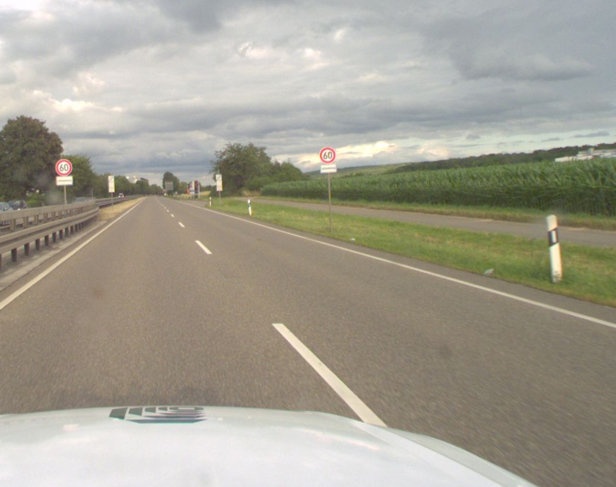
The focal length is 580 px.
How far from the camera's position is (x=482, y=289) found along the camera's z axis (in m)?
9.52

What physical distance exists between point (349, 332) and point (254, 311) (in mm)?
1447

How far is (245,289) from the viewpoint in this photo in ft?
29.9

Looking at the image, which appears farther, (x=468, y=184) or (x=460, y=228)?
(x=468, y=184)

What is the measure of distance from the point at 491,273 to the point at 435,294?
7.87ft

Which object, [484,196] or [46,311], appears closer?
[46,311]

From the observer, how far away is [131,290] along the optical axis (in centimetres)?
864

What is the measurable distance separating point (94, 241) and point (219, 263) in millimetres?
7177

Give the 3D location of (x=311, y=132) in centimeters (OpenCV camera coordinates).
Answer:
(-4, -403, 2178)

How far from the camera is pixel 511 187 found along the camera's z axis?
2666 cm

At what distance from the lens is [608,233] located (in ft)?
63.0

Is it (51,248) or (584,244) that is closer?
(51,248)

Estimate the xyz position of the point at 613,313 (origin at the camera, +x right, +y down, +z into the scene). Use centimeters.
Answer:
(333, 75, 800)

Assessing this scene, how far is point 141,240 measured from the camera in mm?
18108

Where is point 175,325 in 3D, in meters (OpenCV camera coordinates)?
(-1.53, 0.94, 6.51)

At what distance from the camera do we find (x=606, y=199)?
72.4ft

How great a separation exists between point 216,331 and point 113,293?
112 inches

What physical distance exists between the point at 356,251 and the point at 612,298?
6541mm

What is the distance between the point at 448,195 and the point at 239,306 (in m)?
25.2

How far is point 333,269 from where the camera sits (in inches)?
453

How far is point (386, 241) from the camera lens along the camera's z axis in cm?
1772

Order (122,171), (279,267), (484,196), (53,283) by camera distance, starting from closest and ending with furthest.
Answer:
(53,283), (279,267), (484,196), (122,171)

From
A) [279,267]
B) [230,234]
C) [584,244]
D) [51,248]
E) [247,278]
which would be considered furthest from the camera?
[230,234]
